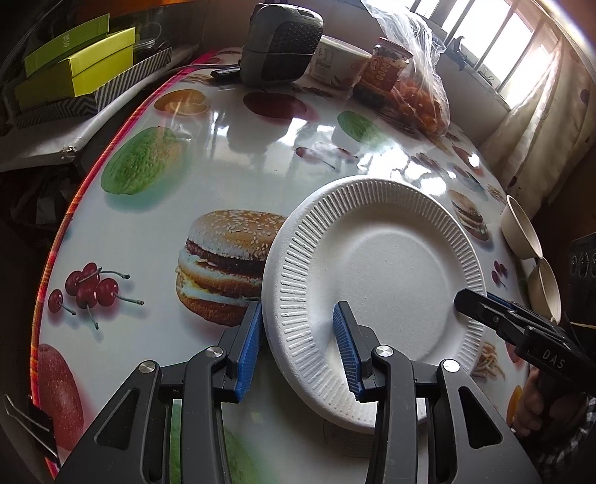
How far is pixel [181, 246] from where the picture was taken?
136 millimeters from the camera.

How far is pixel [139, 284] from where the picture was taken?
117 millimeters from the camera.

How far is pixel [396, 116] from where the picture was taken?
355 millimeters from the camera.

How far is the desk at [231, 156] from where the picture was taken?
183 millimeters from the camera.

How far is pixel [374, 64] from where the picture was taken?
271 millimeters from the camera.

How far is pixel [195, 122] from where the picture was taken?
195 millimeters from the camera.

